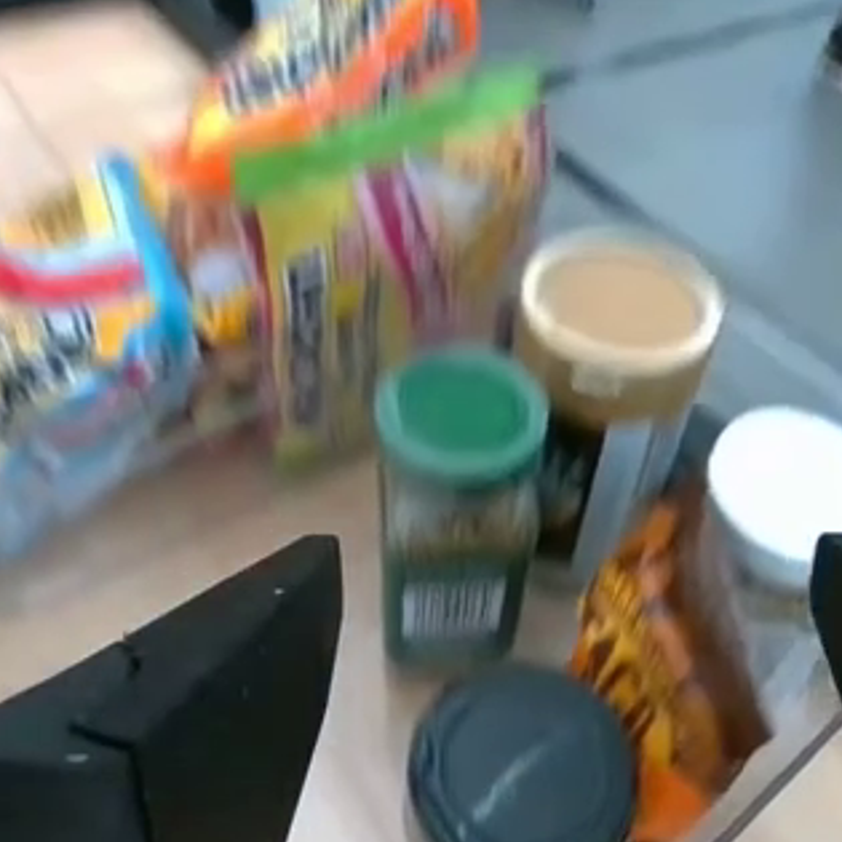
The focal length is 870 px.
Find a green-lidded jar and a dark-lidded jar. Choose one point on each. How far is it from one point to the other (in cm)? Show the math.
Green-lidded jar: pixel (463, 498), depth: about 21.9 cm
Dark-lidded jar: pixel (514, 776), depth: about 16.4 cm
Gap in the image plane: about 4.9 cm
Depth gap = 21.9 - 16.4 = 5.5 cm
Distance = sqrt(gap in the image plane^2 + depth gap^2) = sqrt(4.9^2 + 5.5^2) = 7.4 cm
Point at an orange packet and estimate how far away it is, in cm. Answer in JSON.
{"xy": [658, 637], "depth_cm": 19.3}
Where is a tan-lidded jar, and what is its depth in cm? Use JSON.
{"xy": [616, 338], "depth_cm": 24.2}
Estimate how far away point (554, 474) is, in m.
0.27
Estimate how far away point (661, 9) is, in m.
2.83
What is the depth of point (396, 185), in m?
0.27
